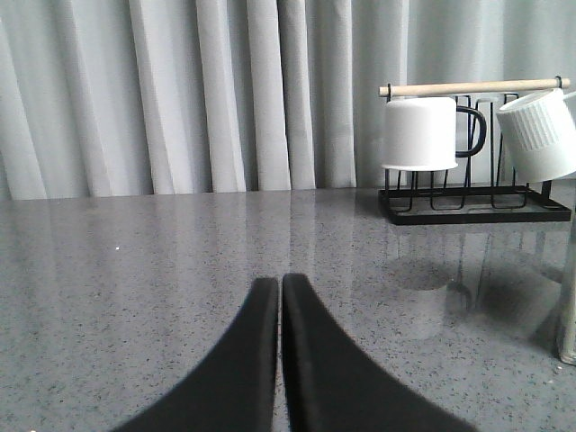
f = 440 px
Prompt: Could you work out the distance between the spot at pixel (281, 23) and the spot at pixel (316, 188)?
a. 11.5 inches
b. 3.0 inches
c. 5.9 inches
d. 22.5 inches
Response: a

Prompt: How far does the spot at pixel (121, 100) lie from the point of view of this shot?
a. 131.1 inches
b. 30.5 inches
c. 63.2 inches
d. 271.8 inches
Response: b

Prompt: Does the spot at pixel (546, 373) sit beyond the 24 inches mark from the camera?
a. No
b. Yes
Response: a

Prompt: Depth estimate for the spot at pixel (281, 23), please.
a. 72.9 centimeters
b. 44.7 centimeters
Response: a

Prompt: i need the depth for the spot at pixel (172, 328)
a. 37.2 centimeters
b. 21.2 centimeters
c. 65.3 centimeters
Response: a

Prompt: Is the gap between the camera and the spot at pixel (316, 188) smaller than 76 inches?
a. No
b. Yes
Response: b

